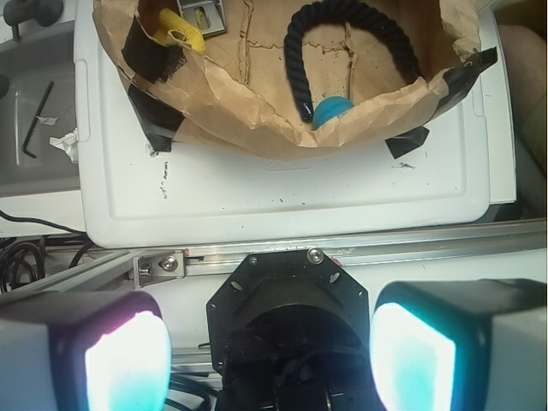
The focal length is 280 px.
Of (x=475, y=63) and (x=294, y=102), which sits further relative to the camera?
(x=294, y=102)

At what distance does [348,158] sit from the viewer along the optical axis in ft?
0.904

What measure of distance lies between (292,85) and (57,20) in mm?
280

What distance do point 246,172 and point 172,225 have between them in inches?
3.51

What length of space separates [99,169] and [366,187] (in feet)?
0.876

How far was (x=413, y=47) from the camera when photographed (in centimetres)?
26.9

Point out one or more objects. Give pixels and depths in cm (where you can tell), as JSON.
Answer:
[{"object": "aluminium rail", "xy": [359, 248], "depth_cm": 27.0}, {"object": "blue rope", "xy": [294, 42]}]

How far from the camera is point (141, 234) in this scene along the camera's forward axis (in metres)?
0.278

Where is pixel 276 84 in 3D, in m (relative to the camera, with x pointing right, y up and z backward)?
(0.017, 0.127, -0.285)

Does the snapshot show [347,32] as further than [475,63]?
Yes

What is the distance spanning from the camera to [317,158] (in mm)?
276

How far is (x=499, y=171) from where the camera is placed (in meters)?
0.270

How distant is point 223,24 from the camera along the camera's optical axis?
27.7 centimetres

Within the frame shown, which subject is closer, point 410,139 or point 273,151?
point 273,151

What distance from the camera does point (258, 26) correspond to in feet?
0.937

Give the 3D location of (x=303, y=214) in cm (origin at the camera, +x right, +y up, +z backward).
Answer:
(4.2, -0.5, -27.5)

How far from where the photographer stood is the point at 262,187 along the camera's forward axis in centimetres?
27.7

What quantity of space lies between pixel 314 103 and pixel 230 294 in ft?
0.677
